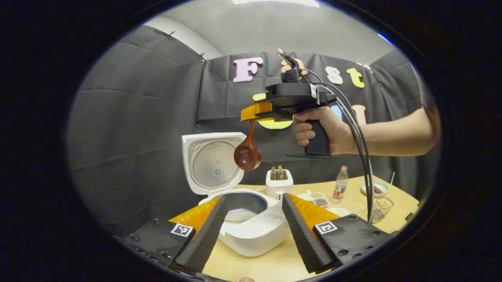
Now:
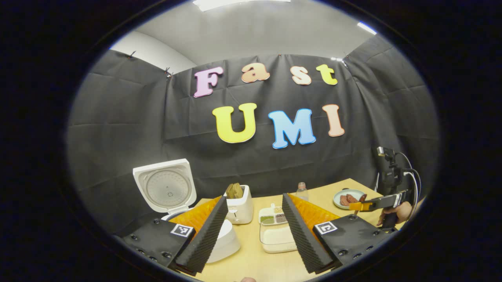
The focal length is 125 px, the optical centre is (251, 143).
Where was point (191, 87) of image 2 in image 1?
[230, 72]
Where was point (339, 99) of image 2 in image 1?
[365, 101]
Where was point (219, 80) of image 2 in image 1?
[258, 69]
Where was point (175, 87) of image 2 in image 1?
[211, 71]
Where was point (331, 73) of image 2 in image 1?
[360, 77]
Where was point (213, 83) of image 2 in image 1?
[253, 71]
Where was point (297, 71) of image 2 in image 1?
[331, 71]
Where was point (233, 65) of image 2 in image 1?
[272, 58]
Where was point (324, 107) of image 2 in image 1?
[353, 106]
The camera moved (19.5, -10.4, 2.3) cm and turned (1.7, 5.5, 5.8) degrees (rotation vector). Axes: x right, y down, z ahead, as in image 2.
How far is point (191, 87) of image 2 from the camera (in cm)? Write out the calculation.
Same point in image 1: (230, 72)
Lens distortion: too large to triangulate
Depth ≈ 96.5 cm
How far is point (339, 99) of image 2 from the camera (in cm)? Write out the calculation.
Same point in image 1: (365, 101)
Lens distortion: too large to triangulate
Depth ≈ 89.1 cm
